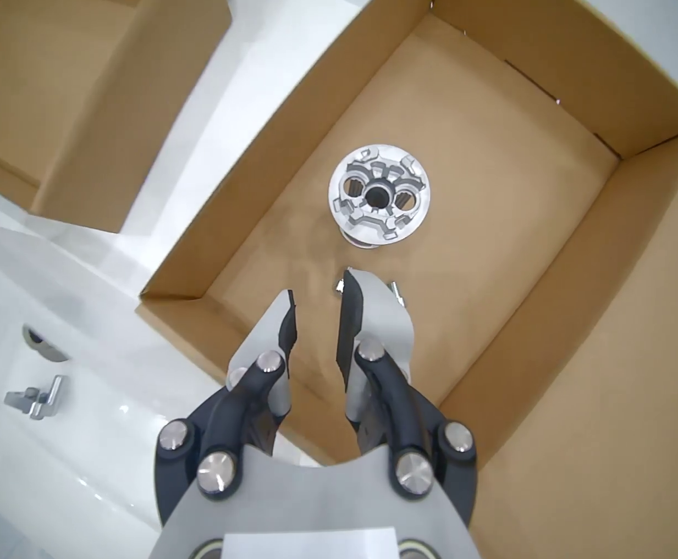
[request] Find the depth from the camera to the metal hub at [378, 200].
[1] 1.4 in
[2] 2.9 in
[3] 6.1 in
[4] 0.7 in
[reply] 3
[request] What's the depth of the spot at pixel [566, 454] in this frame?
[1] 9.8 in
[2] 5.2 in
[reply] 2
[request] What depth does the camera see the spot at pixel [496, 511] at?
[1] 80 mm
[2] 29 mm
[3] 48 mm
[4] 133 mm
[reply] 4
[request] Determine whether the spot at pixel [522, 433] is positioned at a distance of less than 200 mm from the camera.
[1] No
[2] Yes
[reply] 2
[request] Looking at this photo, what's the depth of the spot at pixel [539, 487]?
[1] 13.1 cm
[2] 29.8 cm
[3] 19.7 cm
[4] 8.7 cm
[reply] 1
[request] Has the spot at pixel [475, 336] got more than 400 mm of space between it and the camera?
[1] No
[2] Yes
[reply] 1
